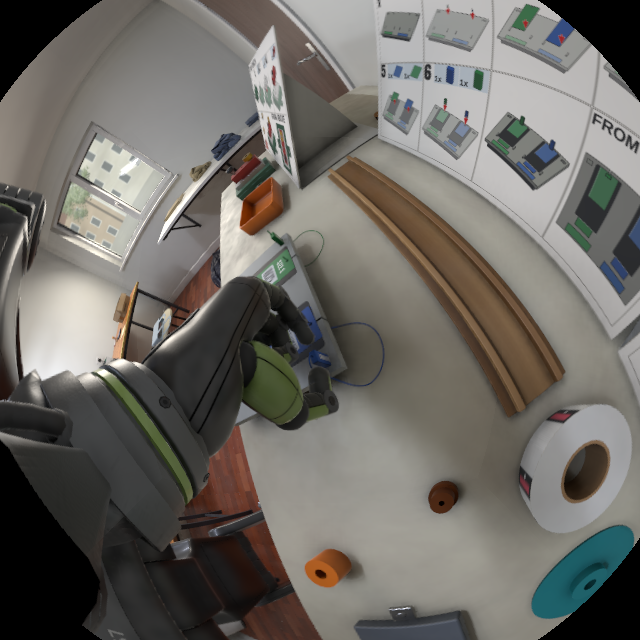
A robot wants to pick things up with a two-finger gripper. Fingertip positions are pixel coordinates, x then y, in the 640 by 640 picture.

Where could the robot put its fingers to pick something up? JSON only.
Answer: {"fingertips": [[416, 490], [471, 496]]}

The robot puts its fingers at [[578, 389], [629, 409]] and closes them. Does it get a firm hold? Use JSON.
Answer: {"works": false, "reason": "slips"}

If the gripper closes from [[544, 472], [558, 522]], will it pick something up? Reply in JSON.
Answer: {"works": false, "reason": "finger_hits_object"}

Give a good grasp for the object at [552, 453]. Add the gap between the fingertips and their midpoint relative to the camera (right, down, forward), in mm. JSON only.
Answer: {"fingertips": [[514, 505], [570, 394]], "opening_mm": 90, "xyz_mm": [161, 94, 89]}

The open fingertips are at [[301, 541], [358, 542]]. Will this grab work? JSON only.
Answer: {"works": false, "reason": "slips"}

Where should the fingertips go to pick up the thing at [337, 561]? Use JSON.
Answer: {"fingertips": [[311, 546], [354, 580]]}

